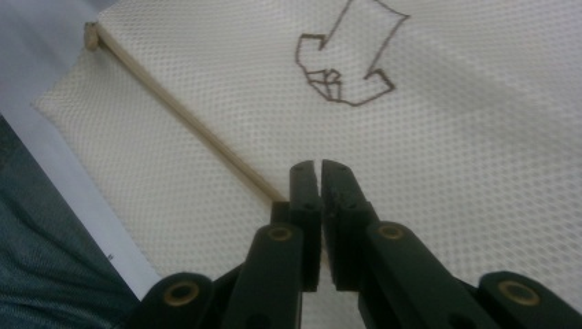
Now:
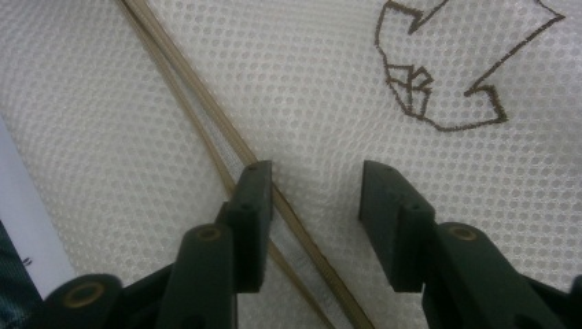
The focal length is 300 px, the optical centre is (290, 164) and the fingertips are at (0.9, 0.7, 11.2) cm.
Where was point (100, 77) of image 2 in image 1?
[137, 127]
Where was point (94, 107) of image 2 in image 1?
[141, 146]
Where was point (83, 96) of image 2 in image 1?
[130, 141]
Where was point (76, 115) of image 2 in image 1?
[129, 154]
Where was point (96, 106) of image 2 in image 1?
[143, 145]
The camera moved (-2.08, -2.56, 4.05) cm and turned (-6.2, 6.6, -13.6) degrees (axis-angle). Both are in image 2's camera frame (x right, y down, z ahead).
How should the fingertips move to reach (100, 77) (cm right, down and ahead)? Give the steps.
Match in image 1: (137, 127)
Lens distortion: small
Without the rotation = (137, 127) rotated by (6.2, -6.6, 13.6) degrees = (105, 47)
Shift in y = 47 - 77 = -30 px
Pixels from centre = 47 - 164 = -117 px
Depth = (focal length * move down - pixels from centre * move ahead) / shift = (300 * (-2.56) - (-117) * 4.05) / (-30) = (-768 - (-473.85)) / (-30) = -294.15 / (-30) = 9.8 cm
Right of the camera = (x - centre x) * depth / focal length = (100 - 290) * 9.8 / 300 = -6.2 cm
Down from the camera = (y - centre y) * depth / focal length = (77 - 164) * 9.8 / 300 = -2.8 cm
From the fingertips = (right, down, depth) - fingertips = (-6.2, -2.8, 9.8) - (0.9, 0.7, 11.2) = (-7.1, -3.5, -1.4) cm
Between the fingers? no
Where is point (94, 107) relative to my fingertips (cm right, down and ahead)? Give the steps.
Match in image 1: (141, 146)
Lens distortion: small
Without the rotation = (141, 146) rotated by (6.2, -6.6, 13.6) degrees = (105, 69)
Shift in y = 69 - 107 = -38 px
Pixels from centre = 69 - 164 = -95 px
Depth = (focal length * move down - pixels from centre * move ahead) / shift = (300 * (-2.56) - (-95) * 4.05) / (-38) = (-768 - (-384.75)) / (-38) = -383.25 / (-38) = 10.1 cm
Right of the camera = (x - centre x) * depth / focal length = (94 - 290) * 10.1 / 300 = -6.6 cm
Down from the camera = (y - centre y) * depth / focal length = (107 - 164) * 10.1 / 300 = -1.9 cm
From the fingertips = (right, down, depth) - fingertips = (-6.6, -1.9, 10.1) - (0.9, 0.7, 11.2) = (-7.5, -2.6, -1.1) cm
Between the fingers? no
